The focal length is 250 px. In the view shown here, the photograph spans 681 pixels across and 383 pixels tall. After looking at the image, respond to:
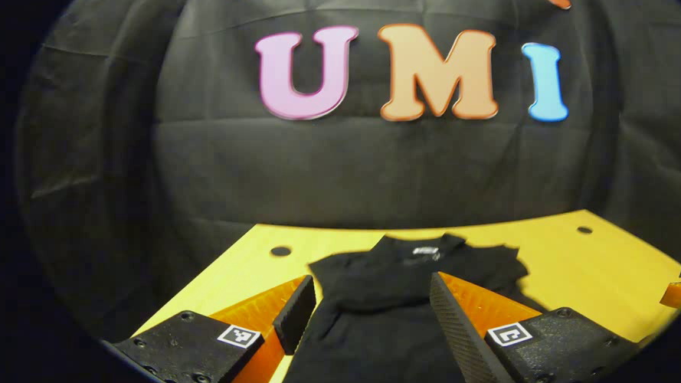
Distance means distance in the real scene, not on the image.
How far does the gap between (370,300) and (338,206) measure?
1.282 ft

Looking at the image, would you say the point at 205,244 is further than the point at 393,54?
Yes

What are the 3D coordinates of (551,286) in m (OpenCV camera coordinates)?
(0.397, 0.238, 0.308)

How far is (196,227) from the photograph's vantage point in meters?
0.733

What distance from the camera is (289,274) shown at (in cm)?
43.3

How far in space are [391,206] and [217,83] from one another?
680 mm

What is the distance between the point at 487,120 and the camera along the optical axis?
1.851 ft

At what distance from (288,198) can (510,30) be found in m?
0.916

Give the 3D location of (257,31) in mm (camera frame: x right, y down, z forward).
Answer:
(-284, -540, 564)

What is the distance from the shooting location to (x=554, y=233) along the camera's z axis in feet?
1.616

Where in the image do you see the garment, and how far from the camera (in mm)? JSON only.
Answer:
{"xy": [381, 327], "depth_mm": 285}

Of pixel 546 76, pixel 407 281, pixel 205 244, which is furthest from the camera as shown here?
pixel 205 244

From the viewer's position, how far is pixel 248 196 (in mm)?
692

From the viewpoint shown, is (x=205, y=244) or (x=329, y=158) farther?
(x=205, y=244)

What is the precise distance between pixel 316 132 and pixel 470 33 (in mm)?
560

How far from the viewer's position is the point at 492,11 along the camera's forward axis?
0.434 m

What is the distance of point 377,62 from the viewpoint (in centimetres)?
54.6

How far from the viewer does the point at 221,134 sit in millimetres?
651
